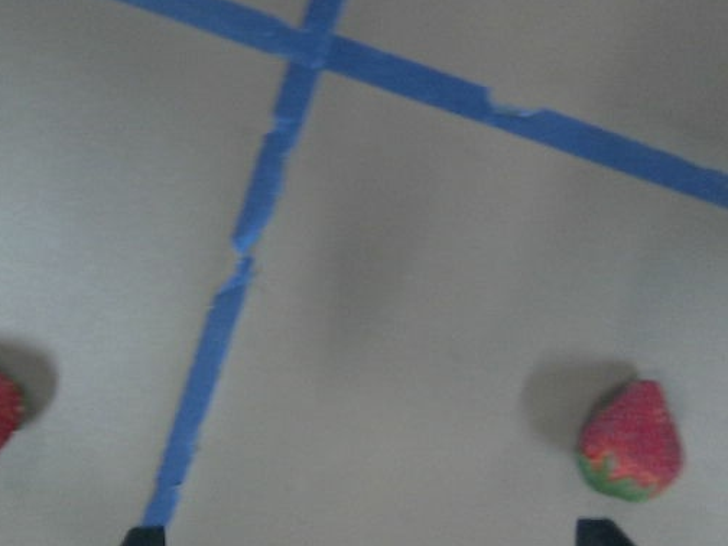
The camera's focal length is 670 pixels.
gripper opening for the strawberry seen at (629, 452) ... 3.2 cm
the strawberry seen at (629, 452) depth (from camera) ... 20.7 cm
